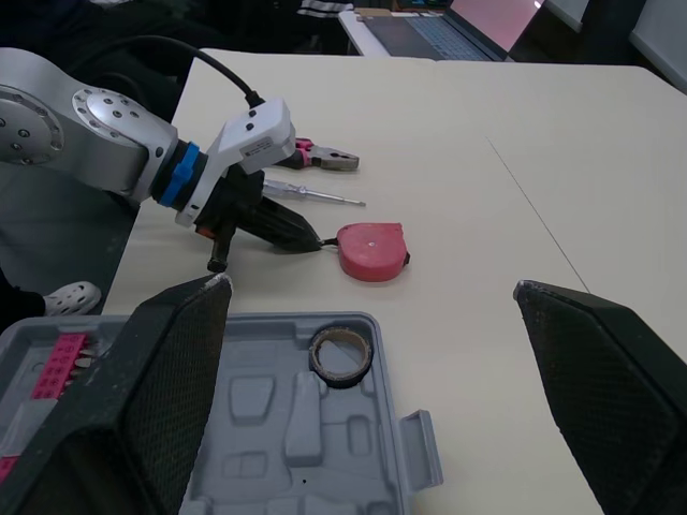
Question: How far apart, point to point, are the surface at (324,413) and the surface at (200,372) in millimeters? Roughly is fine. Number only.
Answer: 194

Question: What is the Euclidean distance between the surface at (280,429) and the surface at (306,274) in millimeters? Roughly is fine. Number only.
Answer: 149

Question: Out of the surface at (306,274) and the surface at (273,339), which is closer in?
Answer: surface at (273,339)

